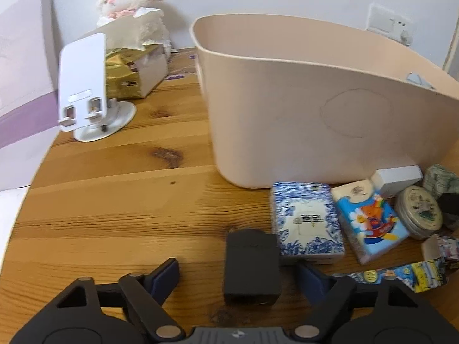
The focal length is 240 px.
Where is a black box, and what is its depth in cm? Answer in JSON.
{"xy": [251, 265], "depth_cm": 13.2}
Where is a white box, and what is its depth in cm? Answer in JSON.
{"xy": [396, 178], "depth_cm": 17.8}
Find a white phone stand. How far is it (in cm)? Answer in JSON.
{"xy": [86, 91], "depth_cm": 20.5}
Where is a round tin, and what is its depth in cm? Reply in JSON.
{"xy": [419, 211], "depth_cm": 16.7}
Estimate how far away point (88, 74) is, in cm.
19.9
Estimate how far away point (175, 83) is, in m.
0.337
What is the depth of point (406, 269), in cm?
13.5
